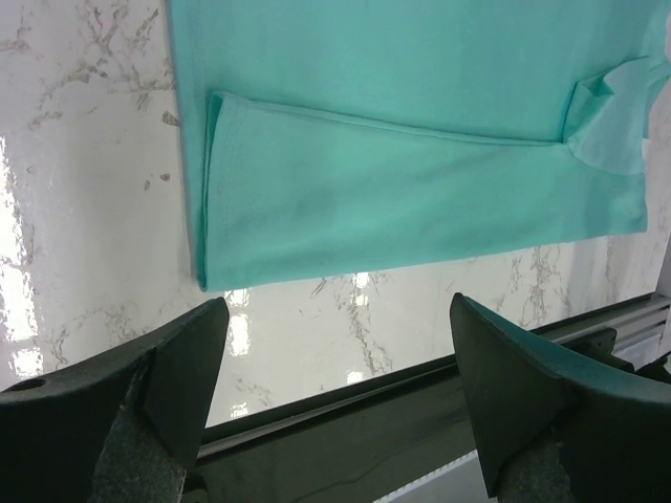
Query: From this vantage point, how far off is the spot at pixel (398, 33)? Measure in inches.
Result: 12.0 in
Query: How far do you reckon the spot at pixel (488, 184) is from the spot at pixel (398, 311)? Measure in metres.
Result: 0.151 m
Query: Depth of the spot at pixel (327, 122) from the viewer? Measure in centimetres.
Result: 29.2 cm
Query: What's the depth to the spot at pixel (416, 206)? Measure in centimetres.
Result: 35.6 cm
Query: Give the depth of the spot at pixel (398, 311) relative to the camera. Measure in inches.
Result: 14.8 in
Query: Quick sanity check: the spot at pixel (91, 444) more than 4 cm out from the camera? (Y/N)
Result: Y
